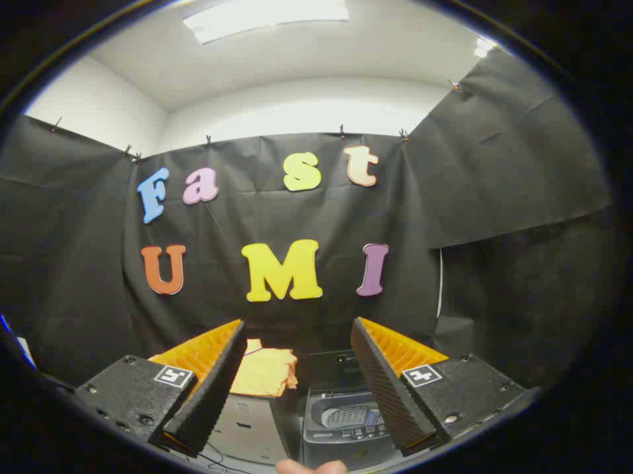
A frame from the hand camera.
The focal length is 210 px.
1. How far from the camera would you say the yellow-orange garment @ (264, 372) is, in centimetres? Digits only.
43.5
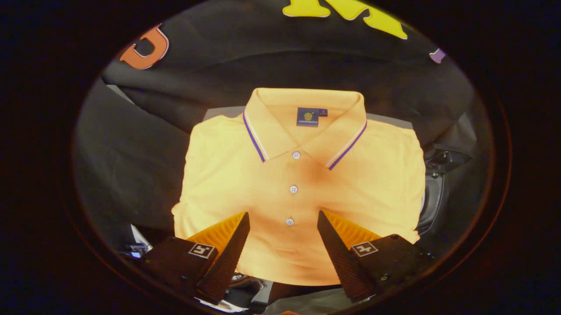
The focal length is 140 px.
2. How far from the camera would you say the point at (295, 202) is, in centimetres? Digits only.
14.3
